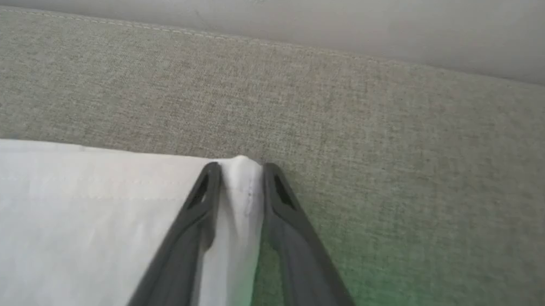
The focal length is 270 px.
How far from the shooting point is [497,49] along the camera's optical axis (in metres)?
0.186

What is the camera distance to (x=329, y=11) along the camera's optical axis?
0.593 ft

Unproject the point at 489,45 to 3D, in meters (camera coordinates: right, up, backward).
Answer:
(0.143, 0.072, -0.184)

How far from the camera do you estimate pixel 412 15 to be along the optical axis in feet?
0.564

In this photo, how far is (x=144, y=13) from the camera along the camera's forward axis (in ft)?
0.704

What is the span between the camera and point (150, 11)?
21.0 centimetres

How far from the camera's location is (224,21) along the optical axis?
20.7cm

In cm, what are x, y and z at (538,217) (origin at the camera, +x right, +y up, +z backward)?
(9.4, -2.3, -10.2)

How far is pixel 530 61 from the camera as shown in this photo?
0.622 ft

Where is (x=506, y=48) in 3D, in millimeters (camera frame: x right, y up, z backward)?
(154, 69, -183)

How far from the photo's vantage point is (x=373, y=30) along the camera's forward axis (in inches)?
7.48

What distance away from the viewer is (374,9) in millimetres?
172
